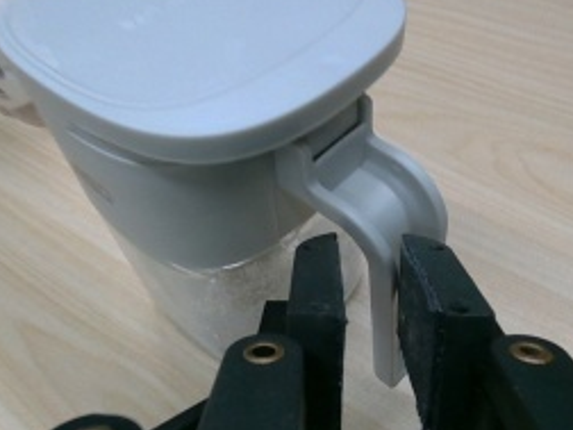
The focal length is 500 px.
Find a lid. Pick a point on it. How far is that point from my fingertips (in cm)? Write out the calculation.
Where the fingertips would meet: at (365, 281), depth ≈ 11.2 cm
Lid: at (212, 60), depth ≈ 9.9 cm
Ahead = object depth - fingertip depth = 9.9 - 11.2 = -1.3 cm
Right of the fingertips ≈ -3.2 cm
Down from the fingertips ≈ -4.5 cm
Straight-line distance = sqrt(ahead^2 + right^2 + down^2) = sqrt((-1.3)^2 + (-3.2)^2 + (-4.5)^2) = 5.7 cm
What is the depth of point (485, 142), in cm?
24.6
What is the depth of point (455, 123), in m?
0.255
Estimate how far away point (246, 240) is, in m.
0.105
